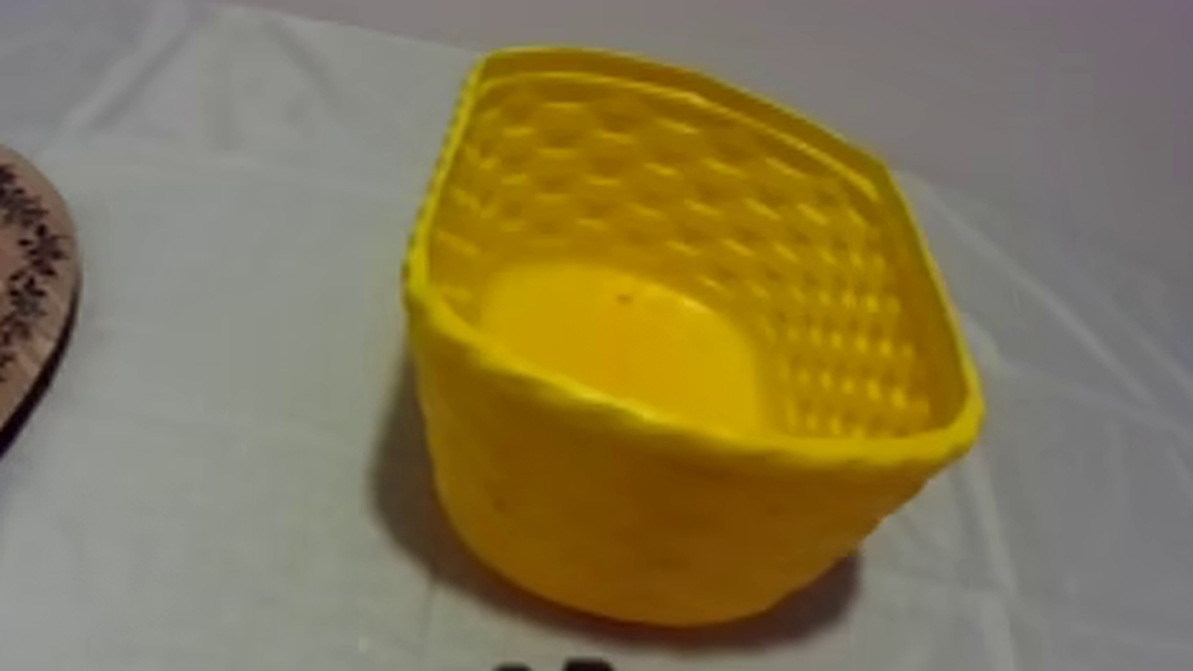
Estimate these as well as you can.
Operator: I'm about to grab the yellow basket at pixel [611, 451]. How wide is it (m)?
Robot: Edge to edge, the yellow basket at pixel [611, 451] spans 0.16 m.
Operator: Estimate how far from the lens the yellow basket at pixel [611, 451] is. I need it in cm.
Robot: Measured from the camera, the yellow basket at pixel [611, 451] is 25 cm away.
